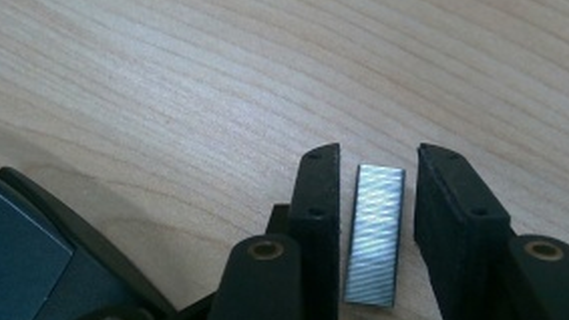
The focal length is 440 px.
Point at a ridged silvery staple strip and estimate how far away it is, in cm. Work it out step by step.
Location: (374, 240)
Edge pixels: (368, 302), (383, 168)
Span in the image = sqrt((383 - 368)^2 + (302 - 168)^2) = 135 px
Real span ≈ 3.3 cm
Depth = focal length * real span / span in the image = 440 * 3.3 / 135 = 10.8 cm
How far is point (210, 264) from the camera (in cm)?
11.7
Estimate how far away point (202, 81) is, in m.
0.132
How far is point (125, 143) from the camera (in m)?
0.126
